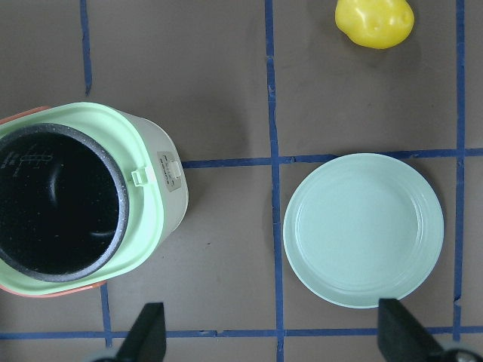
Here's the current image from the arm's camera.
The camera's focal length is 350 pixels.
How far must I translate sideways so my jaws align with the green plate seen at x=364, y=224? Right 148 millimeters.
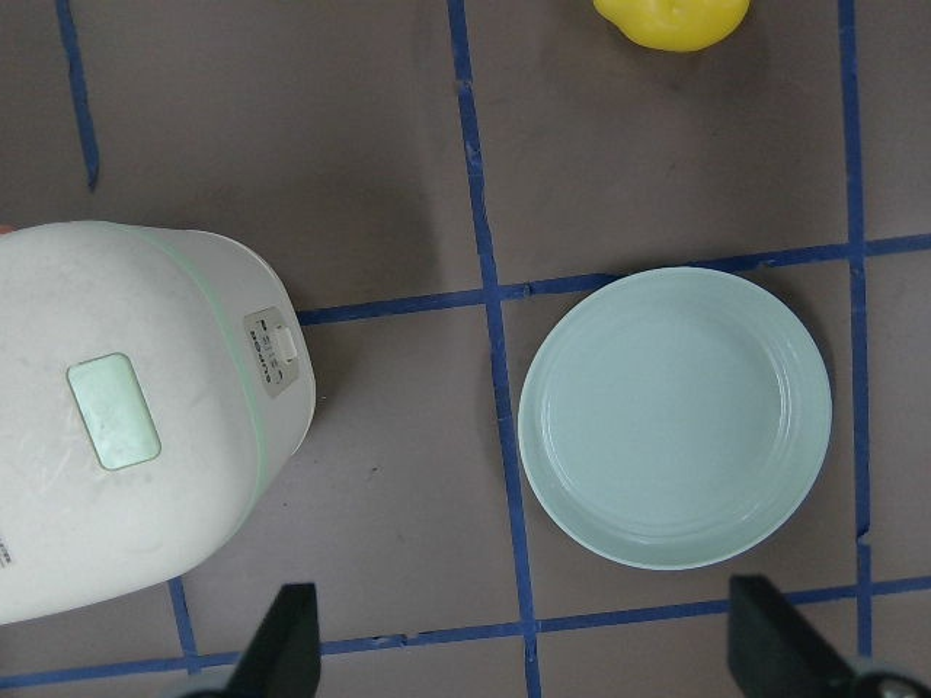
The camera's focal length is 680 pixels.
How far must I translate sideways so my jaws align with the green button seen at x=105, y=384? Left 157 millimeters.
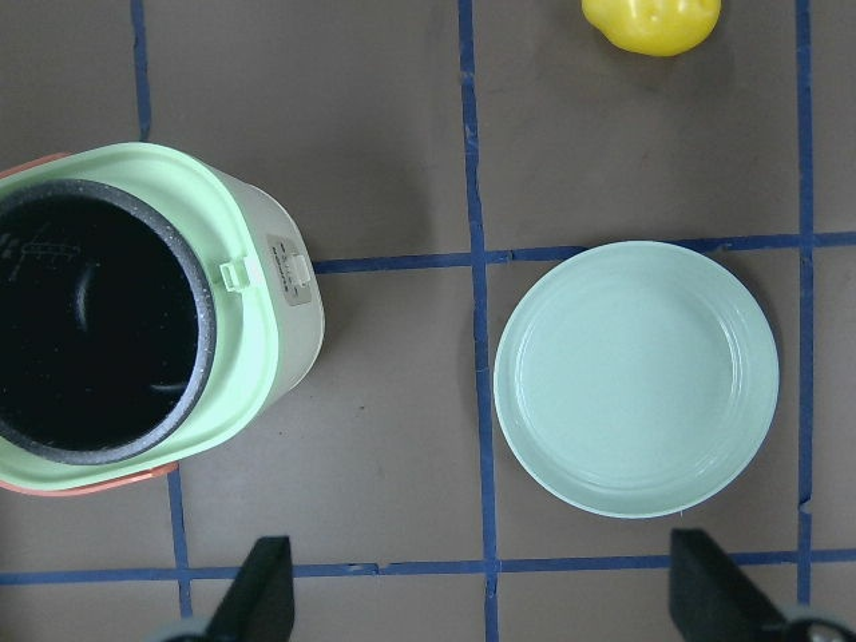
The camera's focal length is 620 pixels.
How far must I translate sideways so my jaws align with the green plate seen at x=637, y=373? Right 141 millimeters.
